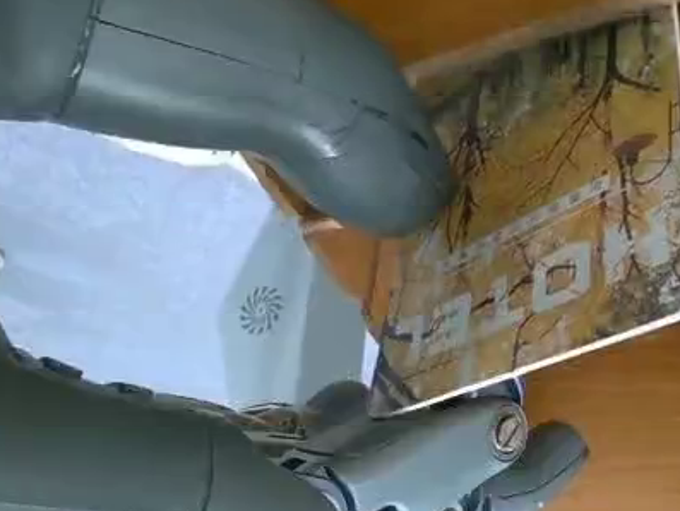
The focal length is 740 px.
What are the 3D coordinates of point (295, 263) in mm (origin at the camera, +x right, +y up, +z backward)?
(-76, -15, -1367)

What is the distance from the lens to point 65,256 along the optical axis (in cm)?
283.6

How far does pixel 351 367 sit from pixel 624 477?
47.40 inches

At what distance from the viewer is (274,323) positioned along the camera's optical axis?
4.396ft

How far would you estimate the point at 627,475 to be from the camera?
0.686 feet

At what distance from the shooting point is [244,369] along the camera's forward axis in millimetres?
1343

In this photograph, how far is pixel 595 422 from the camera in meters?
0.222

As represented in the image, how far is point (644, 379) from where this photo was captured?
216 mm

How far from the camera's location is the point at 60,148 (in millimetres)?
2079

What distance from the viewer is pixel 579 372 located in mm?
232

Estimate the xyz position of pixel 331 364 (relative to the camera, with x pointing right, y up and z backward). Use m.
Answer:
(-0.011, -0.197, -1.351)

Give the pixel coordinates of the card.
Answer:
(550, 216)
